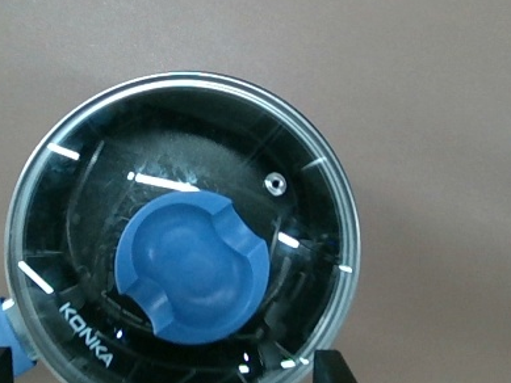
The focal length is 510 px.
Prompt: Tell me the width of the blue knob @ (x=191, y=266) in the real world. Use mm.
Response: It's about 61 mm across.

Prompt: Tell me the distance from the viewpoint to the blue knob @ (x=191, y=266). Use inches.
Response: The blue knob @ (x=191, y=266) sits about 8 in away.

